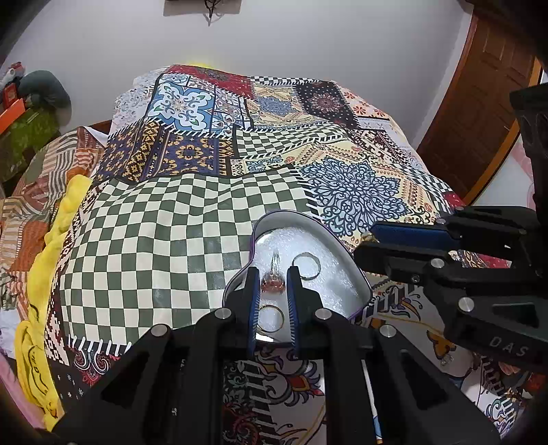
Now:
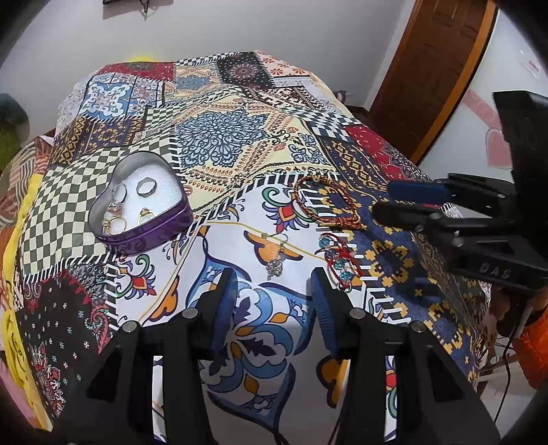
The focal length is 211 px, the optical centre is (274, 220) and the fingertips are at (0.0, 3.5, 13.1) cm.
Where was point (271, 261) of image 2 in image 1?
[442, 355]
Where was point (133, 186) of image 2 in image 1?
[286, 262]
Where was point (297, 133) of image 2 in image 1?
[433, 212]
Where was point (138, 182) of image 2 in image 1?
[293, 257]
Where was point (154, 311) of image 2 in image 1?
[324, 413]
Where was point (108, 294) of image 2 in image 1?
[256, 400]
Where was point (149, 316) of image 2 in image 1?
[321, 421]
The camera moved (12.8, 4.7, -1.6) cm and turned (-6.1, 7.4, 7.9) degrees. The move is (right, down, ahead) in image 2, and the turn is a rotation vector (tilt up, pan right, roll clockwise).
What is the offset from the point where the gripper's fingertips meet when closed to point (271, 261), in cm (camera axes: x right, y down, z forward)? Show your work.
In image 1: (442, 355)
Lens distortion: too large to triangulate
Estimated depth: about 13.8 cm
Right of the camera = (x - centre x) * depth / focal length = (271 - 274) * 13.8 / 211 = -0.2 cm
Down from the camera = (y - centre y) * depth / focal length = (261 - 220) * 13.8 / 211 = 2.7 cm
From the fingertips = (right, down, depth) - fingertips = (-0.2, 2.7, 13.8) - (0.0, 3.5, 13.1) = (-0.2, -0.8, 0.7) cm
Would the fingertips close on that exact spot? maybe
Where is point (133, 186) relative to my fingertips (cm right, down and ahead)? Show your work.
In image 1: (286, 262)
Lens distortion: too large to triangulate
Estimated depth: about 16.9 cm
Right of the camera: about -13.7 cm
Down from the camera: about -3.3 cm
From the fingertips = (right, down, depth) - fingertips = (-13.7, -3.3, 16.9) - (0.0, 3.5, 13.1) = (-13.7, -6.8, 3.8) cm
Would the fingertips close on that exact spot? no
